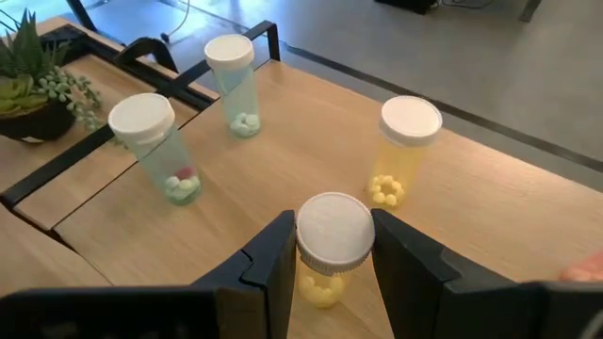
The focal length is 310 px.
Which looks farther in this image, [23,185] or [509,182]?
[509,182]

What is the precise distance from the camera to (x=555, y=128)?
164.4 centimetres

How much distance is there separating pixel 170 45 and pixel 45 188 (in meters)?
2.163

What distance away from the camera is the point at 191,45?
7.220ft

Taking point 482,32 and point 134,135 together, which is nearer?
point 134,135

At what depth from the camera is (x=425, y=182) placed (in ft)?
0.611

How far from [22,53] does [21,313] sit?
1.569 feet

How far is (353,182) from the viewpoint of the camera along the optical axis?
0.187 meters

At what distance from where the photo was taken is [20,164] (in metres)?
0.386

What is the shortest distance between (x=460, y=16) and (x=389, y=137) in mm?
2821

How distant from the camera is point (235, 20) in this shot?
242.0cm

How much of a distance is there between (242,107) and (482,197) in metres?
0.155

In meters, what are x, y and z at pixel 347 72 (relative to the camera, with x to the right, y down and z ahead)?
(0.257, -0.639, 1.988)

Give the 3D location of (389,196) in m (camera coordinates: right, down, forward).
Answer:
(0.046, 0.015, 0.173)

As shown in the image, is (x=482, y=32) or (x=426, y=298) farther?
(x=482, y=32)

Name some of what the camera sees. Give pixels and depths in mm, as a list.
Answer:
- shelf [490,189]: 182 mm
- upright yellow bottle [332,247]: 92 mm

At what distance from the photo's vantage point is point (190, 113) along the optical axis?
0.442 m

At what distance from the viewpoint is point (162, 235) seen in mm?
166
